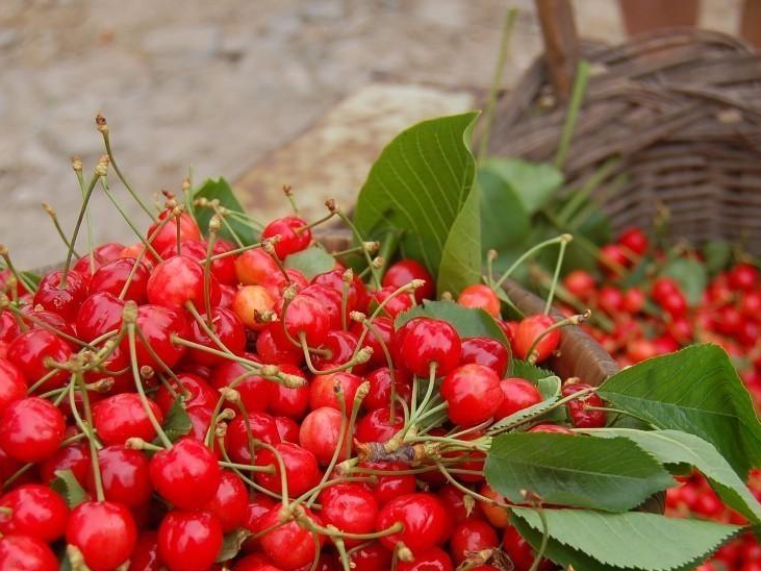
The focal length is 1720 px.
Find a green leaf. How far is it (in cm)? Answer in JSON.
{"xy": [622, 540], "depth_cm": 47.2}
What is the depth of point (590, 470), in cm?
48.4
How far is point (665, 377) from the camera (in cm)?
51.2
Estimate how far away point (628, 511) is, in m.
0.481
